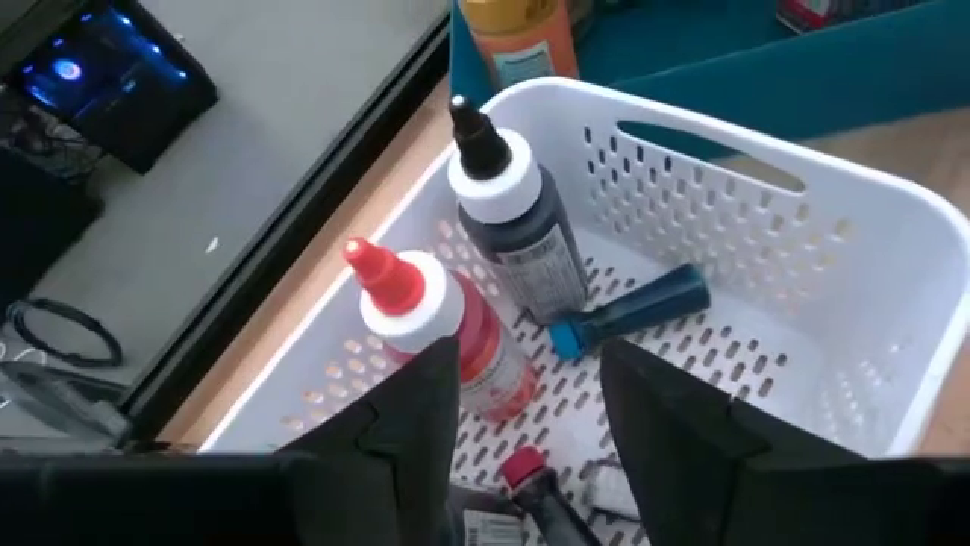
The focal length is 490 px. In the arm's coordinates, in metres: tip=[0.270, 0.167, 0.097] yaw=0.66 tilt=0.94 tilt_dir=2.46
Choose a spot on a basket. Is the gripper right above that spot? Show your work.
Basket: pixel (834, 255)
Where the gripper would land: (593, 457)
Gap right in the image ≈ 0.086 m
Gap up in the image ≈ 0.044 m
Image right, in the arm's axes = (cos(yaw), sin(yaw)) = (cos(0.66), sin(0.66)) = (0.790, 0.613)
Image up, in the arm's axes = (-sin(yaw), cos(yaw)) = (-0.613, 0.790)
Move = gap right × image right + gap up × image up = 0.086 × (0.790, 0.613) + 0.044 × (-0.613, 0.790) = (0.041, 0.087) m
New position = tip + move = (0.270, 0.167) + (0.041, 0.087) = (0.311, 0.254) m
Length of the move = √(0.041² + 0.087²) = 0.096 m
Lined up (within 0.02 m)? 0.096 ≥ 0.02, so no
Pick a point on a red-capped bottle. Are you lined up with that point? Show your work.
Red-capped bottle: pixel (422, 302)
Where the gripper would land: (593, 457)
Gap right in the image ≈ -0.031 m
Gap up in the image ≈ 0.023 m
Image right, in the arm's axes = (cos(yaw), sin(yaw)) = (cos(0.66), sin(0.66)) = (0.790, 0.613)
Image up, in the arm's axes = (-sin(yaw), cos(yaw)) = (-0.613, 0.790)
Move = gap right × image right + gap up × image up = -0.031 × (0.790, 0.613) + 0.023 × (-0.613, 0.790) = (-0.039, -0.001) m
New position = tip + move = (0.270, 0.167) + (-0.039, -0.001) = (0.231, 0.166) m
Length of the move = √((-0.039)² + (-0.001)²) = 0.039 m
Lined up (within 0.02 m)? 0.039 ≥ 0.02, so no
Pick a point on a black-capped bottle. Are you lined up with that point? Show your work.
Black-capped bottle: pixel (513, 219)
Where the gripper would land: (593, 457)
Gap right in the image ≈ -0.008 m
Gap up in the image ≈ 0.056 m
Image right, in the arm's axes = (cos(yaw), sin(yaw)) = (cos(0.66), sin(0.66)) = (0.790, 0.613)
Image up, in the arm's axes = (-sin(yaw), cos(yaw)) = (-0.613, 0.790)
Move = gap right × image right + gap up × image up = -0.008 × (0.790, 0.613) + 0.056 × (-0.613, 0.790) = (-0.041, 0.039) m
New position = tip + move = (0.270, 0.167) + (-0.041, 0.039) = (0.229, 0.206) m
Length of the move = √((-0.041)² + 0.039²) = 0.057 m
Lined up (within 0.02 m)? 0.057 ≥ 0.02, so no
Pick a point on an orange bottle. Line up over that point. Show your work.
Orange bottle: pixel (520, 28)
Where the gripper would land: (593, 457)
Gap right in the image ≈ -0.004 m
Gap up in the image ≈ 0.166 m
Image right, in the arm's axes = (cos(yaw), sin(yaw)) = (cos(0.66), sin(0.66)) = (0.790, 0.613)
Image up, in the arm's axes = (-sin(yaw), cos(yaw)) = (-0.613, 0.790)
Move = gap right × image right + gap up × image up = -0.004 × (0.790, 0.613) + 0.166 × (-0.613, 0.790) = (-0.105, 0.129) m
New position = tip + move = (0.270, 0.167) + (-0.105, 0.129) = (0.165, 0.296) m
Length of the move = √((-0.105)² + 0.129²) = 0.166 m
Lined up to begin with (within 0.02 m)? 0.166 ≥ 0.02, so no
